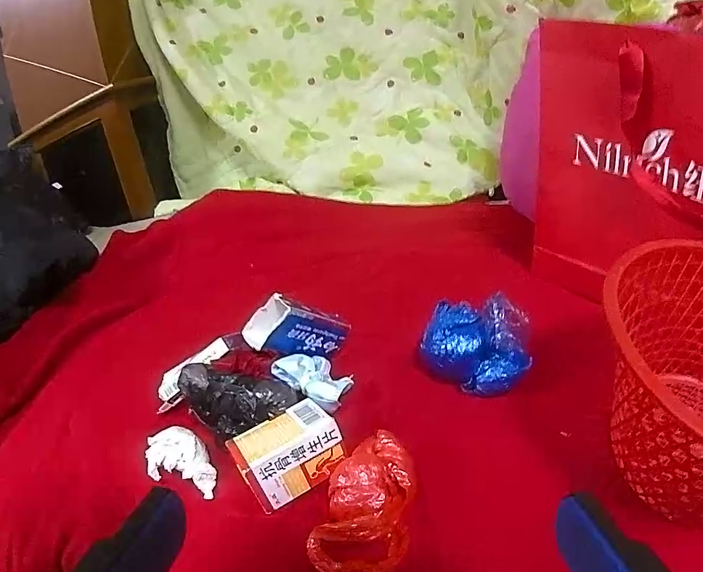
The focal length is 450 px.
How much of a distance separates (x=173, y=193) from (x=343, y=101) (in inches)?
22.36

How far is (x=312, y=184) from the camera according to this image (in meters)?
0.99

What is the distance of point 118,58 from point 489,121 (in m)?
0.98

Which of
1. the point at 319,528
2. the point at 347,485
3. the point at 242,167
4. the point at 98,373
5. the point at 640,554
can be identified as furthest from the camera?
the point at 242,167

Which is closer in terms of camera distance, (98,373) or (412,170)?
(98,373)

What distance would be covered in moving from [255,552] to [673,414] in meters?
0.28

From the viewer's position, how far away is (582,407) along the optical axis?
1.064 feet

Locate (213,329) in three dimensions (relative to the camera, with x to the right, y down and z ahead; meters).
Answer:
(-0.189, 0.056, 0.586)

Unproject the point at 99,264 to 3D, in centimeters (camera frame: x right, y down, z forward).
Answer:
(-53.6, -6.5, 83.7)

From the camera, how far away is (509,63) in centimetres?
79.5

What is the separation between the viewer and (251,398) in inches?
13.78

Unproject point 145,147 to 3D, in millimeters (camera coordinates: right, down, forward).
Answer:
(-574, -408, 1114)

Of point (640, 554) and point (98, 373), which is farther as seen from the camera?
point (98, 373)

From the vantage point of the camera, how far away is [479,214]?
75.5 centimetres

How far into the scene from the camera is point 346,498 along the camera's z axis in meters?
0.26

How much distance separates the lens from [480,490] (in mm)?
279

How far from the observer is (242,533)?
287 mm

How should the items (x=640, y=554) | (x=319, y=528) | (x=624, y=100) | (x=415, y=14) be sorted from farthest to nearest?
(x=415, y=14) → (x=624, y=100) → (x=319, y=528) → (x=640, y=554)

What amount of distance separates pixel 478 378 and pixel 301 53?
976 mm

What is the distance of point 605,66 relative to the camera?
32.8cm

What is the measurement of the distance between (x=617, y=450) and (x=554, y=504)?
62mm

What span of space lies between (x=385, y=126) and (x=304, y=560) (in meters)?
0.95

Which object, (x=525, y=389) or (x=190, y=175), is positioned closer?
(x=525, y=389)
